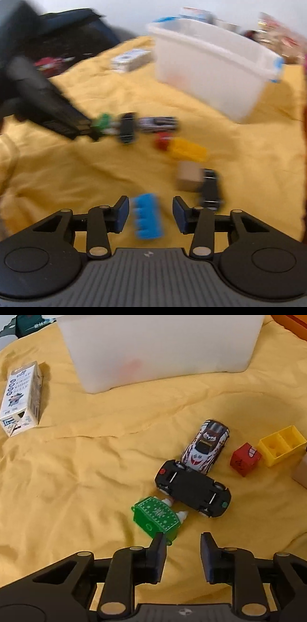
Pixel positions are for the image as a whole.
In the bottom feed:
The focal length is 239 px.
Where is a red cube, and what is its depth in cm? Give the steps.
Pixel: (245, 458)
Opposite edges: (234, 469), (255, 448)
Apparent size = sqrt((255 - 234)**2 + (469 - 448)**2) = 30 px
True size ~ 2.8 cm
Distance from the camera = focal length * true size / apparent size = 239 * 2.8 / 30 = 22.3 cm
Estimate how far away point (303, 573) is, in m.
0.079
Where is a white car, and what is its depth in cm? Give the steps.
Pixel: (205, 446)
Opposite edges: (195, 438), (218, 455)
Apparent size = sqrt((218 - 195)**2 + (455 - 438)**2) = 29 px
True size ~ 2.8 cm
Distance from the camera = focal length * true size / apparent size = 239 * 2.8 / 29 = 23.1 cm
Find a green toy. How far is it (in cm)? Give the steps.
Pixel: (156, 517)
Opposite edges: (137, 502), (178, 531)
Apparent size = sqrt((178 - 137)**2 + (531 - 502)**2) = 50 px
True size ~ 3.8 cm
Distance from the camera = focal length * true size / apparent size = 239 * 3.8 / 50 = 18.2 cm
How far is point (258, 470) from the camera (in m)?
0.224
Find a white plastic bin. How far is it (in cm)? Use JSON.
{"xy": [157, 321], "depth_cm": 21.4}
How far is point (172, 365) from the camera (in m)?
0.281
